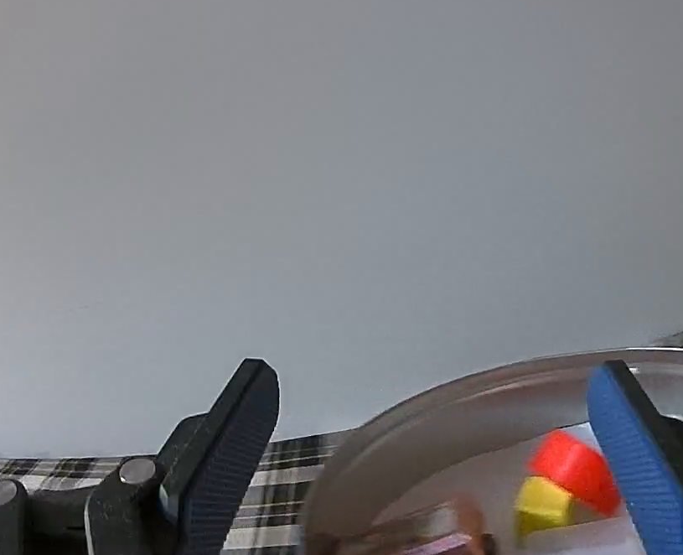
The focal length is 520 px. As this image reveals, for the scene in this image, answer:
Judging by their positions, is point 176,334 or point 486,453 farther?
point 176,334

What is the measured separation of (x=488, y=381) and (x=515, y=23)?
0.909 feet

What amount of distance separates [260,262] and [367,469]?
184 millimetres

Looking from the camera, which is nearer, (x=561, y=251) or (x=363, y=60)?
(x=363, y=60)

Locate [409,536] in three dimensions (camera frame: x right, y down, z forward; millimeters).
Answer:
(26, 115, 206)

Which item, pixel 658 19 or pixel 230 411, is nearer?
pixel 230 411

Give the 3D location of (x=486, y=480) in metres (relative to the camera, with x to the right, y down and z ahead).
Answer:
(0.084, 0.126, 0.289)

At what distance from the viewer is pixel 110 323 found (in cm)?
39.9

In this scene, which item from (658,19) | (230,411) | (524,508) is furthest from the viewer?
(658,19)

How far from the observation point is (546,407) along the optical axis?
0.310 meters

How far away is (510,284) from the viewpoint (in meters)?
0.397

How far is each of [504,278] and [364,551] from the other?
253 millimetres

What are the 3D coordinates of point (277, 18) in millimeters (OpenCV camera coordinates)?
(-55, -194, 356)

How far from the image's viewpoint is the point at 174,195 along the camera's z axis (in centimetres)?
38.2

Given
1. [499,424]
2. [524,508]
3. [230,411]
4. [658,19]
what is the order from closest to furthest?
[230,411], [524,508], [499,424], [658,19]

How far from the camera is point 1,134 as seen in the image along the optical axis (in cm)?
37.3

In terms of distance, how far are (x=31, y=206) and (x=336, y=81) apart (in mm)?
280

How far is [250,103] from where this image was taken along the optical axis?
1.212 ft

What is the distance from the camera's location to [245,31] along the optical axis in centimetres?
35.8

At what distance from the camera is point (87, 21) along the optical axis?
35.3 centimetres

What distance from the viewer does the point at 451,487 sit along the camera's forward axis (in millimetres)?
290

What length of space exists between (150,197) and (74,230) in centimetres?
7.7

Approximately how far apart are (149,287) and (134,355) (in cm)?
6.0
